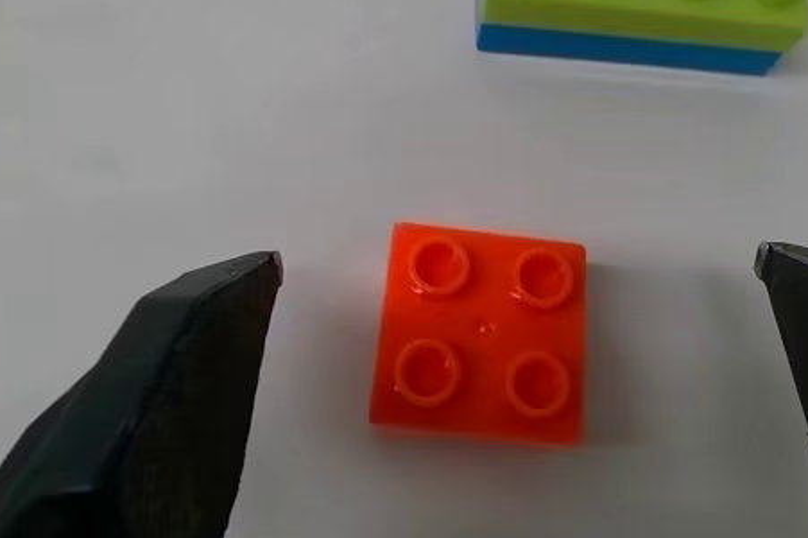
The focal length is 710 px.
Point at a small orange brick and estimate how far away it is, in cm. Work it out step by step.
Pixel: (481, 336)
Edge pixels: (380, 324), (585, 347)
Size in pixels = √((585 - 380)² + (347 - 324)²) = 206 px
True size ≈ 2.9 cm
Depth = focal length · true size / size in pixels = 710 · 2.9 / 206 = 10.0 cm
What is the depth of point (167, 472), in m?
0.064
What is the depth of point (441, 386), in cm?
9.4
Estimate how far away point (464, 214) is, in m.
0.124
